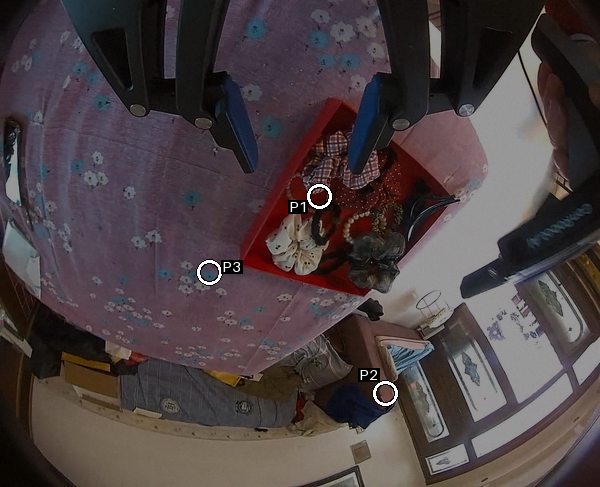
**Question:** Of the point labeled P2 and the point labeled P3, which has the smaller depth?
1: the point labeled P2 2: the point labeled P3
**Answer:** 2

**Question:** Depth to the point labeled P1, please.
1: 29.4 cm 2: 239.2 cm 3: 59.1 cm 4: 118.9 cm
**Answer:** 1

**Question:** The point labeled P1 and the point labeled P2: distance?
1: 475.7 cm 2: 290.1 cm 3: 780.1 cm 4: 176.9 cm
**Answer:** 4

